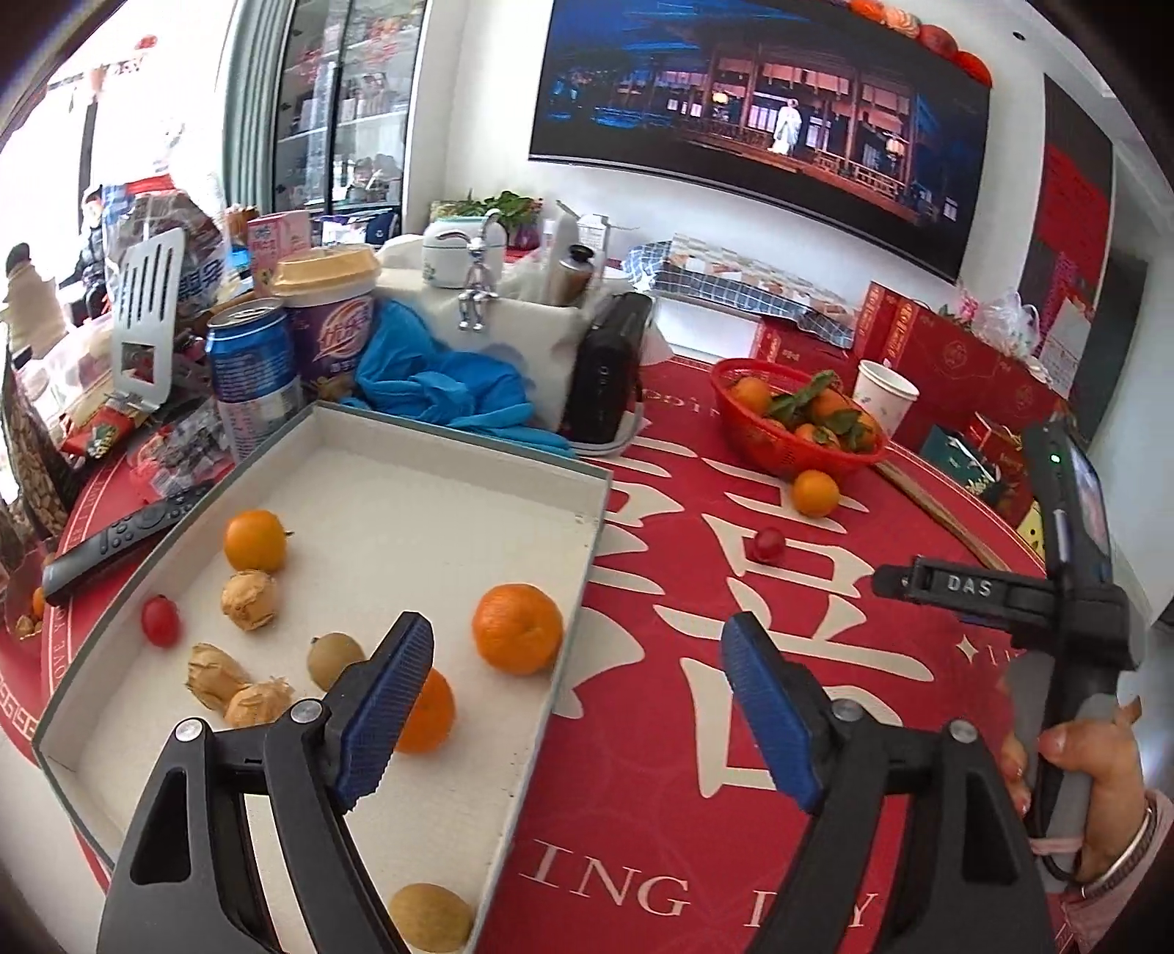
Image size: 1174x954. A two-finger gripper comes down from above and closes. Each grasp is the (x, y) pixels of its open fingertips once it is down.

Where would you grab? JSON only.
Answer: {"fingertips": [[218, 590], [300, 629]]}

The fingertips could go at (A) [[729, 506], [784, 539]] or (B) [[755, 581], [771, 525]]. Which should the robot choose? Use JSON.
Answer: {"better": "B", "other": "misses"}

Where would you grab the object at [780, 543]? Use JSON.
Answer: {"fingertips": [[737, 533], [793, 569]]}

